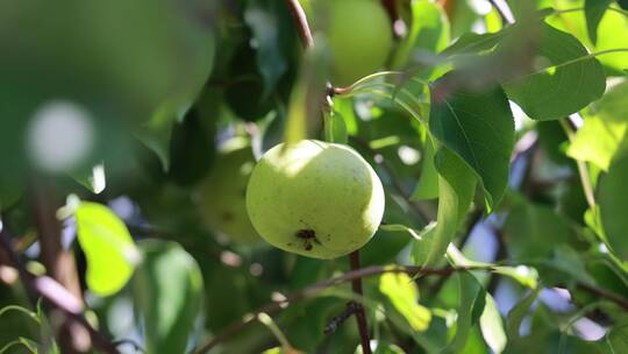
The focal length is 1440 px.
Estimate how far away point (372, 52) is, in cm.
87.1
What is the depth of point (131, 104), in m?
0.321
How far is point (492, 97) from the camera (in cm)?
64.8
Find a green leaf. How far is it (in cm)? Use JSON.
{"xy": [476, 132], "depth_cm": 64.2}
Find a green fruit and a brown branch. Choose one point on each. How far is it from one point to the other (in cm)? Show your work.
Green fruit: at (315, 199), depth: about 60.6 cm
Brown branch: at (341, 317), depth: about 71.4 cm
Difference in the image plane: about 6.1 cm
Depth difference = 71.4 - 60.6 = 10.8 cm
Distance = sqrt(difference in the image plane^2 + depth difference^2) = sqrt(6.1^2 + 10.8^2) = 12.4 cm
